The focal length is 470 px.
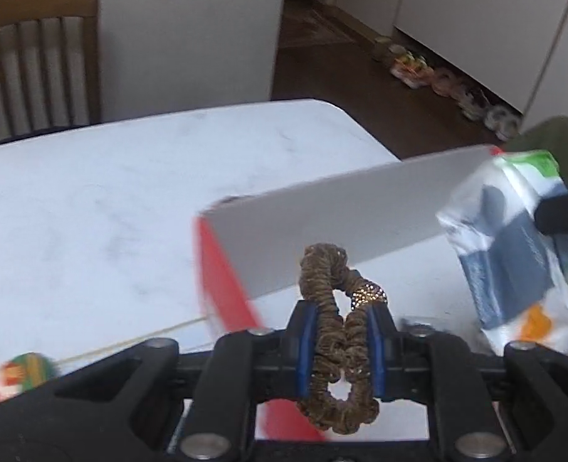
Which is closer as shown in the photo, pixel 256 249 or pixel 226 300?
pixel 226 300

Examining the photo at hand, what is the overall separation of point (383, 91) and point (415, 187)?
2.040 m

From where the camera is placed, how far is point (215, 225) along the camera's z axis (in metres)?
0.307

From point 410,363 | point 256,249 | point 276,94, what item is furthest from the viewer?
point 276,94

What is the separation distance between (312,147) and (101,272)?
0.936 feet

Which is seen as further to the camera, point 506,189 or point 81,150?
point 81,150

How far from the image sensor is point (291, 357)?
106 millimetres

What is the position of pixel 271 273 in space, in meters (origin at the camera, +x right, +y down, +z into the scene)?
(-0.010, 0.033, 0.371)

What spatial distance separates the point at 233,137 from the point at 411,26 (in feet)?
7.319

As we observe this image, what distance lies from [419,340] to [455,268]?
13.80 inches

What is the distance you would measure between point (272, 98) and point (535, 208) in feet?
6.483

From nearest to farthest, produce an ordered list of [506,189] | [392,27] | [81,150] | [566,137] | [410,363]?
[410,363], [506,189], [81,150], [566,137], [392,27]

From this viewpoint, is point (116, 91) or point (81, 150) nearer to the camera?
point (81, 150)

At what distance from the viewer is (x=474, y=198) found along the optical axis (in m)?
0.234

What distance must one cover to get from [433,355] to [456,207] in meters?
0.168

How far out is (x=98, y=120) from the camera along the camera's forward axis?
1.076 m

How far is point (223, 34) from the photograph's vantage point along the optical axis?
1.241 metres

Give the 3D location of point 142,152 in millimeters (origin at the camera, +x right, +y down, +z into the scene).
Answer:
(-161, -85, 505)

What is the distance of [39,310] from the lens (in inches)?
13.80

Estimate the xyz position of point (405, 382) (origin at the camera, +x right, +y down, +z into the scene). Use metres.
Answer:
(0.027, 0.035, 0.100)

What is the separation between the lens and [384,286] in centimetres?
40.8

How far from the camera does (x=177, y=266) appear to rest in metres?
0.401

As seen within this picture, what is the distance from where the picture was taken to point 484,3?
6.146ft
